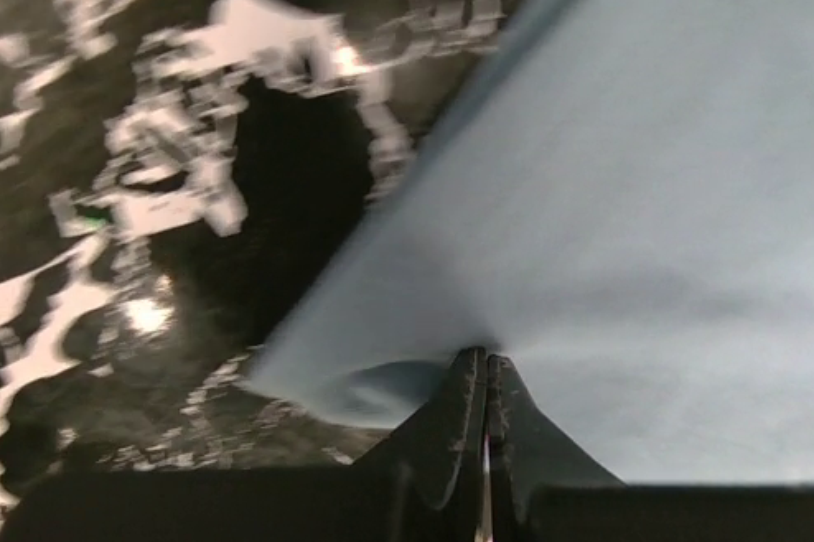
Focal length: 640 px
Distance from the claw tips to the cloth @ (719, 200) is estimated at 7.3 cm.
